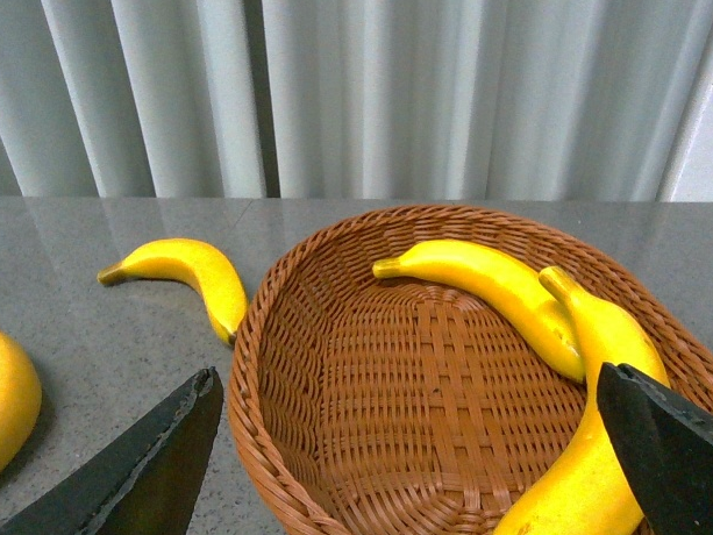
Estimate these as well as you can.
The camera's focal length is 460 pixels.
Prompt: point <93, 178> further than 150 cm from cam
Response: no

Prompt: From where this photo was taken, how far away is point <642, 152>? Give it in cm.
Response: 60.8

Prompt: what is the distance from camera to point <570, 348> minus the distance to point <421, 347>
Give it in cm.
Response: -4.8

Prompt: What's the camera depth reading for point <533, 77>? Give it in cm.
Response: 57.8

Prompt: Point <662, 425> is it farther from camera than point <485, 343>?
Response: no

